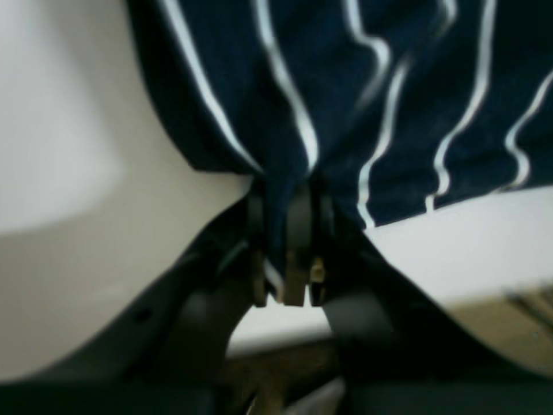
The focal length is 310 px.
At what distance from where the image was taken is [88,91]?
111 mm

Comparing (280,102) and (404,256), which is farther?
(404,256)

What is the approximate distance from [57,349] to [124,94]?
4.80 inches

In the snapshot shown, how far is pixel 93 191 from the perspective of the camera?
4.84 inches

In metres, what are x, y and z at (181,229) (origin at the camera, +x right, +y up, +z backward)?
(-0.039, -0.009, -0.130)

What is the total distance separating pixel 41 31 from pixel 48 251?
82mm

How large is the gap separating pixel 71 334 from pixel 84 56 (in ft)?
0.39

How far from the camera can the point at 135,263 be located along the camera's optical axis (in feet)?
0.44

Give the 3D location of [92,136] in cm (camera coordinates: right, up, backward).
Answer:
(-6.7, 2.6, -11.6)

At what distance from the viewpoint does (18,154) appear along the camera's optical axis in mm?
118

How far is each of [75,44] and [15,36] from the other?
0.062 ft

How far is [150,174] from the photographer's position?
0.400ft

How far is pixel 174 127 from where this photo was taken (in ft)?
0.36

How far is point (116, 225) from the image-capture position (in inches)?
5.03

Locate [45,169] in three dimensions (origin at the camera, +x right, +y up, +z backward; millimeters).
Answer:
(-86, 14, -120)

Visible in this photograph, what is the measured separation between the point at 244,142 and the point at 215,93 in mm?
18

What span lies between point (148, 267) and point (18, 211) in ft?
0.18

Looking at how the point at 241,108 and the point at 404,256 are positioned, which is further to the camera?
the point at 404,256

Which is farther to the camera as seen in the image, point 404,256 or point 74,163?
point 404,256

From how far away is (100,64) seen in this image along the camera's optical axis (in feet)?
0.36

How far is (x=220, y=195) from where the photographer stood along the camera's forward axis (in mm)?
126
